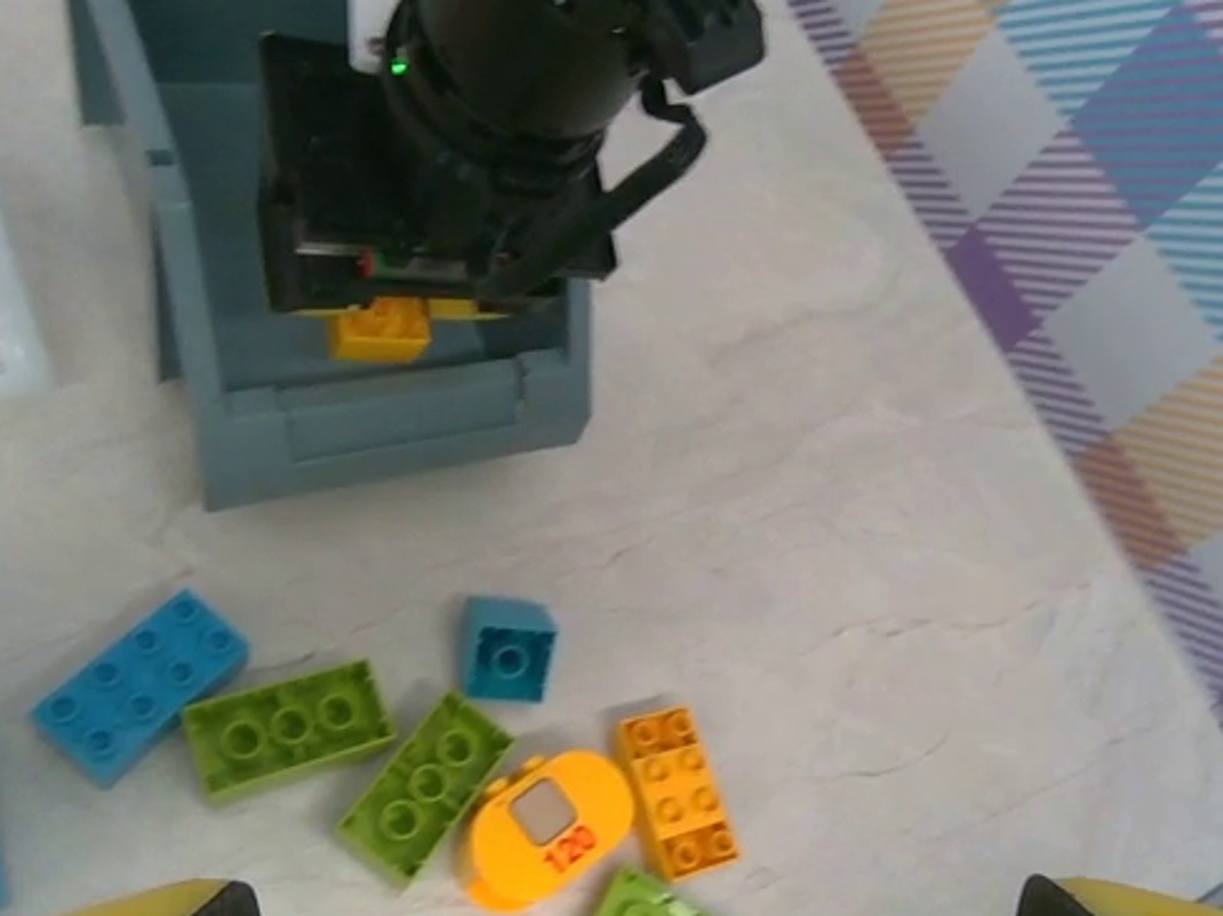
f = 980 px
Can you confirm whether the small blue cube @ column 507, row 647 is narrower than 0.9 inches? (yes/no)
No.
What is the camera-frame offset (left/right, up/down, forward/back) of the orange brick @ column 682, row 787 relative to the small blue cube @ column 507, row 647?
Right by 2.6 inches, down by 2.1 inches, forward by 0.2 inches.
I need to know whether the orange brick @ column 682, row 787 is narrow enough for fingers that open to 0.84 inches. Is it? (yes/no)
No.
